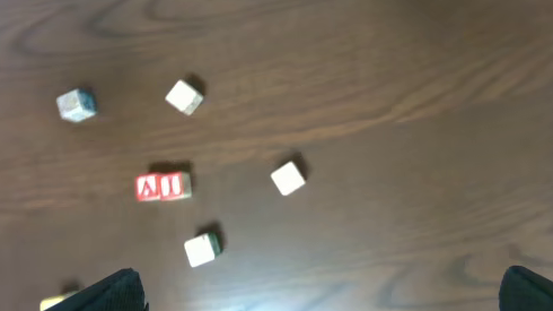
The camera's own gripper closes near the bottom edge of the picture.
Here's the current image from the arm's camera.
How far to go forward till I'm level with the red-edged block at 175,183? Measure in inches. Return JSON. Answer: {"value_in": 13.1}
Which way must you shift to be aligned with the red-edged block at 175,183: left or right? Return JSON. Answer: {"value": "left"}
